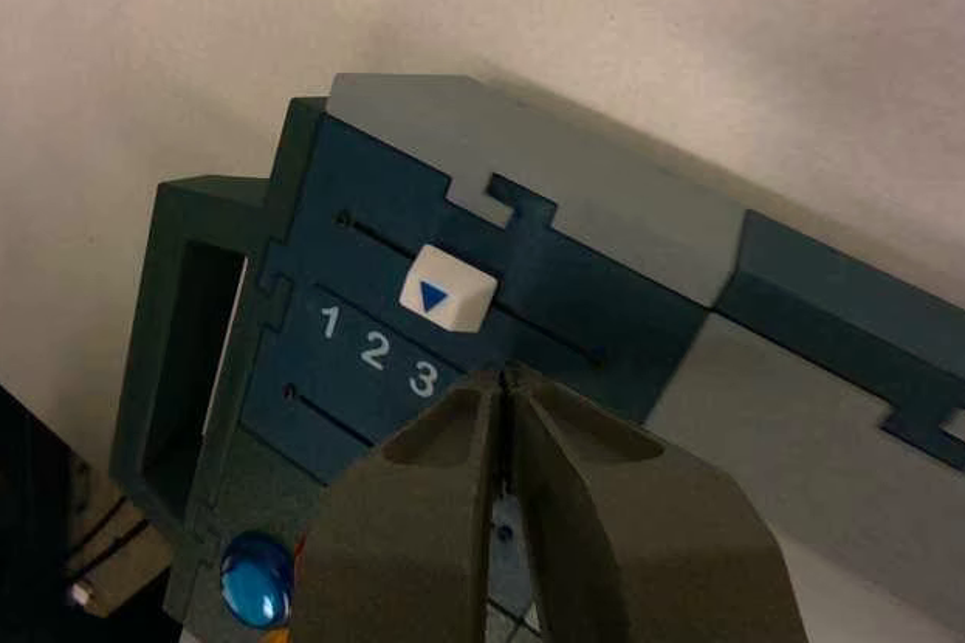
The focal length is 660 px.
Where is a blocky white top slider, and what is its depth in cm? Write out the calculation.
Position in the image: (448, 290)
Edges: (407, 271), (487, 312)
Size in the image = √((487 − 407)² + (312 − 271)²) = 90 px
Actual size ≈ 2.0 cm
Depth = focal length × actual size / size in the image = 660 × 2.0 / 90 = 14.7 cm
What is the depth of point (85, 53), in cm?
31.0
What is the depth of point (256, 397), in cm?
19.3
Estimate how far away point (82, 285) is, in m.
0.35
